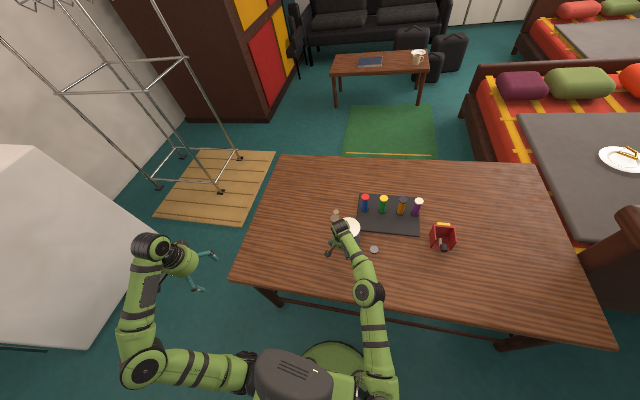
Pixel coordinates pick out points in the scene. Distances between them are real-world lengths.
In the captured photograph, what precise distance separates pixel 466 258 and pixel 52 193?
8.606 ft

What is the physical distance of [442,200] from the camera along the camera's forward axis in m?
1.365

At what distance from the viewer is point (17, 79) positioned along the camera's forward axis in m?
2.087

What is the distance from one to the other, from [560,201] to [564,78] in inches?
52.89

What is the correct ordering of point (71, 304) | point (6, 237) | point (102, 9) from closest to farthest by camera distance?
point (6, 237)
point (71, 304)
point (102, 9)

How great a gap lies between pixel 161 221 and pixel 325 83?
321.5cm

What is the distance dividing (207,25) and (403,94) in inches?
104.86

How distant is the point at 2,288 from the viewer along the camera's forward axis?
1.411 meters

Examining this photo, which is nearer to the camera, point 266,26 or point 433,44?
point 266,26

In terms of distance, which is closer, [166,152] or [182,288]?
[182,288]

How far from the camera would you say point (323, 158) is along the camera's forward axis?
67.73 inches

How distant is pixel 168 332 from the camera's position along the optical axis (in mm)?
1882

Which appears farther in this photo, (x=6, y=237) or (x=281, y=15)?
(x=281, y=15)

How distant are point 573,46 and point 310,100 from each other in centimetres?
323.4

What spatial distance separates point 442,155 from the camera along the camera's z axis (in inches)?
103.09

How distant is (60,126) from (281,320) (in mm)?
2975

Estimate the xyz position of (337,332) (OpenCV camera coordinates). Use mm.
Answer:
(129, 980, 1717)

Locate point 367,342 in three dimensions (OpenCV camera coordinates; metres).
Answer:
(0.144, 0.431, 0.702)

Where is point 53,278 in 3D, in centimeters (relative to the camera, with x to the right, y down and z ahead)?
(-187.8, 55.3, 163.6)

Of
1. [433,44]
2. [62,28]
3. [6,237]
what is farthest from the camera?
[433,44]

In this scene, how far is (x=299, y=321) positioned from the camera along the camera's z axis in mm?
1797

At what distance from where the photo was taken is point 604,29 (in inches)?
108.21

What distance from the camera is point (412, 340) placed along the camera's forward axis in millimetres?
1625
